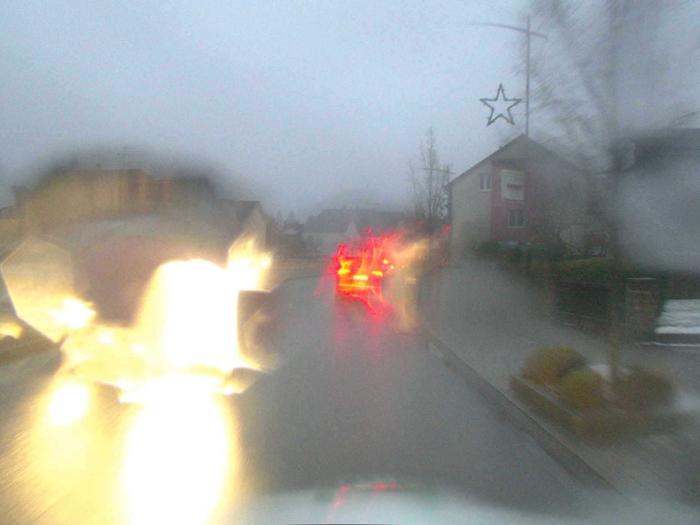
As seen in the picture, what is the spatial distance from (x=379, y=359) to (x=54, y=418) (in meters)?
5.26

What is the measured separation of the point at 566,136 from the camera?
675 cm

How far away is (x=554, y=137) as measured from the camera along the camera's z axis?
6870 mm

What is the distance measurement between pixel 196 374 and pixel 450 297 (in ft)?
52.6

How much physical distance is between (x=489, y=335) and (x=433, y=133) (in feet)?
45.3

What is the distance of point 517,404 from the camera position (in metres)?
7.63

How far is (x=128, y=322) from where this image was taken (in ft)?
33.3

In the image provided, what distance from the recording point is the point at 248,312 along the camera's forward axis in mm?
13430

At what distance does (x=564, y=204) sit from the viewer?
173 feet

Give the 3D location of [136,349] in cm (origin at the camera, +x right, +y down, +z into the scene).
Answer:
(-306, 119, 1007)

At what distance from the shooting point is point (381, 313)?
81.7 ft

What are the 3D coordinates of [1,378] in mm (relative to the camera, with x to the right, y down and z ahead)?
(-4206, 1335, 8464)

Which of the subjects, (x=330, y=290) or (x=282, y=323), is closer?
(x=282, y=323)

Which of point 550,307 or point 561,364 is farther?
point 550,307

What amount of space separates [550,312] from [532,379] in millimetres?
11476

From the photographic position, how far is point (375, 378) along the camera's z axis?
9.14m

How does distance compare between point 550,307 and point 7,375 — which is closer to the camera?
point 7,375

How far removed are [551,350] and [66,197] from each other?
73.6m

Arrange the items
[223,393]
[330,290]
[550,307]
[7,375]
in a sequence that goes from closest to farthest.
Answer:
[223,393] < [7,375] < [550,307] < [330,290]

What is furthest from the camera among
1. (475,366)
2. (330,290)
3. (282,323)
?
(330,290)

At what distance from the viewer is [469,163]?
179 ft

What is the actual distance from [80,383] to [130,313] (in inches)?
82.7

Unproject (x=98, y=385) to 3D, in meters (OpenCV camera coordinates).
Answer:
(-2.95, 1.37, 8.24)
